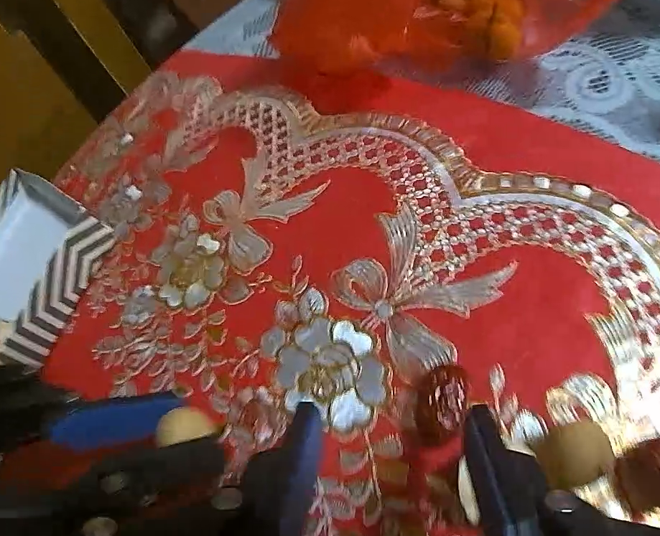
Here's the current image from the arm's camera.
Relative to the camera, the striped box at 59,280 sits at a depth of 248 millimetres.
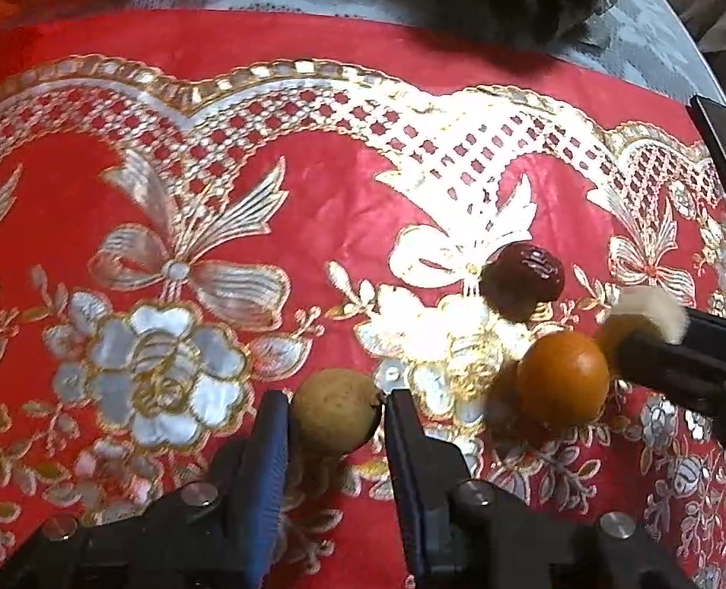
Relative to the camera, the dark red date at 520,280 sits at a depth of 166 millimetres.
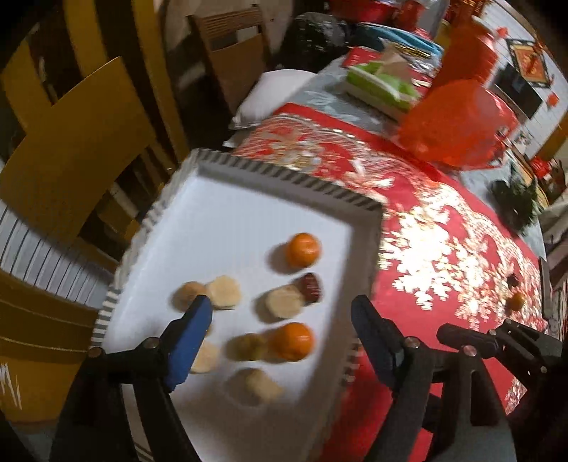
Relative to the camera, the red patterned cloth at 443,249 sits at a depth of 235 millimetres.
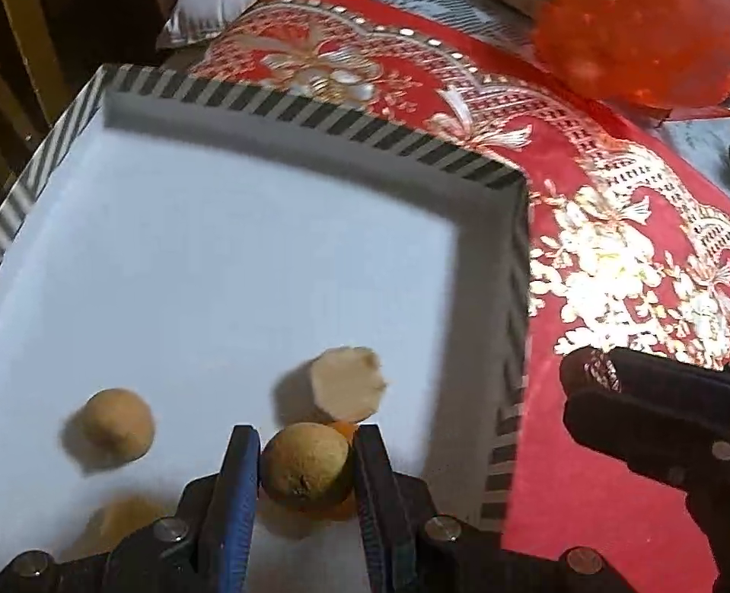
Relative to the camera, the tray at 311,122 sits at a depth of 215 millimetres.
